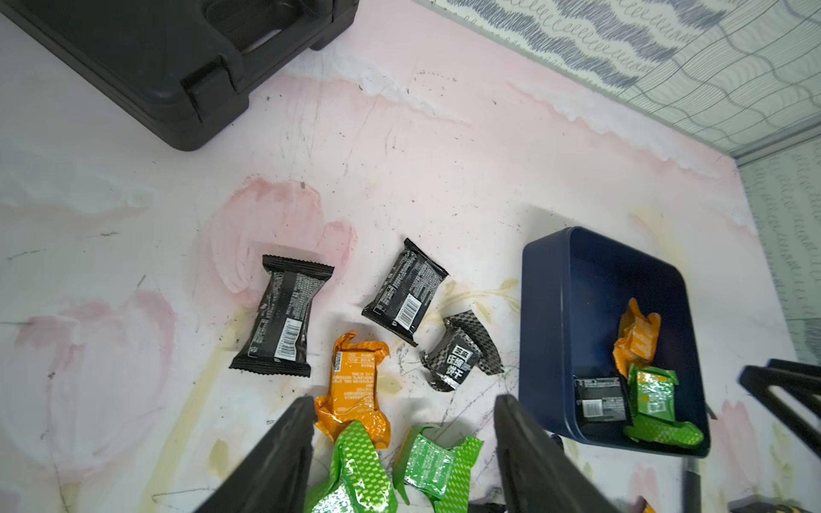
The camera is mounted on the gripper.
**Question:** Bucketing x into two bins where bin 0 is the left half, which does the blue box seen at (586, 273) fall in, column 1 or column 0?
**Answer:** Column 1.

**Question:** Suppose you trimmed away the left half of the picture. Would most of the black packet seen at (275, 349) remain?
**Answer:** No.

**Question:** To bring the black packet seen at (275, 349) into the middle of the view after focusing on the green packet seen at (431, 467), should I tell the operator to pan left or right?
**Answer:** Left.

